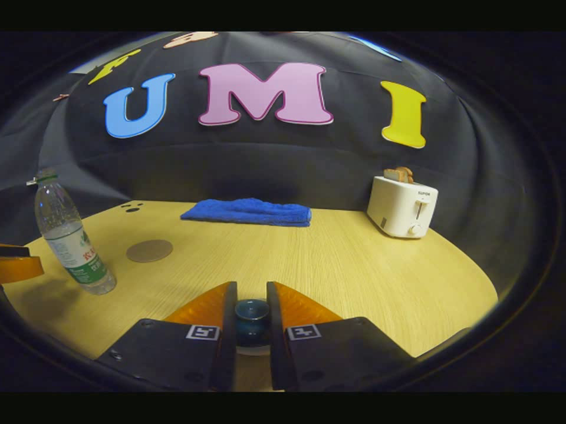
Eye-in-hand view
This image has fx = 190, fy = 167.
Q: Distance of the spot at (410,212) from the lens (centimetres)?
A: 40.3 centimetres
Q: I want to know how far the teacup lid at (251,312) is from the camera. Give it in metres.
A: 0.096 metres
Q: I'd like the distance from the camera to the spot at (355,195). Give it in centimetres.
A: 62.0 centimetres
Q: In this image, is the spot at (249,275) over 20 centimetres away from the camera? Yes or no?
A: Yes
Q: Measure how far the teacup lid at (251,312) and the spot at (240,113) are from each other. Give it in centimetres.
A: 56.2 centimetres
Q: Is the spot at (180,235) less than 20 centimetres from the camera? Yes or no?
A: No
